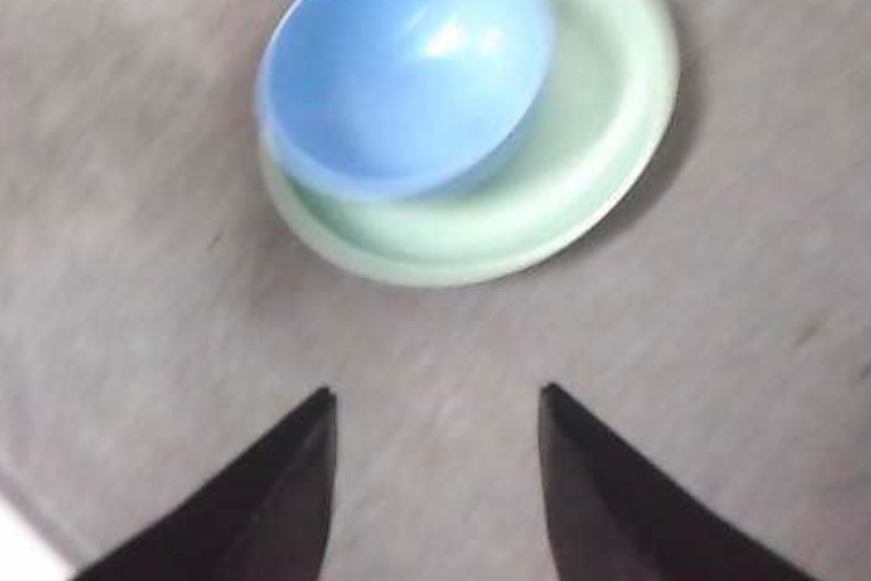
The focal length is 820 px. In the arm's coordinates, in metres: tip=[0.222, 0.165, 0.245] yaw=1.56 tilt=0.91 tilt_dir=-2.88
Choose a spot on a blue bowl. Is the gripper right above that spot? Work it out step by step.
Blue bowl: pixel (405, 69)
Where the gripper would land: (624, 562)
Gap right in the picture ≈ -0.084 m
Gap up in the picture ≈ 0.234 m
Picture right, in the arm's axes = (cos(yaw), sin(yaw)) = (cos(1.56), sin(1.56)) = (0.011, 1.000)
Picture up, in the arm's axes = (-sin(yaw), cos(yaw)) = (-1.000, 0.011)
Move = gap right * picture right + gap up * picture up = -0.084 * (0.011, 1.000) + 0.234 * (-1.000, 0.011) = (-0.235, -0.081) m
Target = tip + move = (0.222, 0.165) + (-0.235, -0.081) = (-0.013, 0.084) m
Length of the move = sqrt((-0.235)^2 + (-0.081)^2) = 0.249 m
Lined up (within 0.02 m)? 0.249 >= 0.02, so no
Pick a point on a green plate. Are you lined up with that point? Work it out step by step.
Green plate: pixel (610, 91)
Where the gripper would land: (624, 562)
Gap right in the picture ≈ 0.017 m
Gap up in the picture ≈ 0.203 m
Picture right, in the arm's axes = (cos(yaw), sin(yaw)) = (cos(1.56), sin(1.56)) = (0.011, 1.000)
Picture up, in the arm's axes = (-sin(yaw), cos(yaw)) = (-1.000, 0.011)
Move = gap right * picture right + gap up * picture up = 0.017 * (0.011, 1.000) + 0.203 * (-1.000, 0.011) = (-0.203, 0.019) m
Target = tip + move = (0.222, 0.165) + (-0.203, 0.019) = (0.019, 0.184) m
Length of the move = sqrt((-0.203)^2 + 0.019^2) = 0.204 m
Lined up (within 0.02 m)? 0.204 >= 0.02, so no
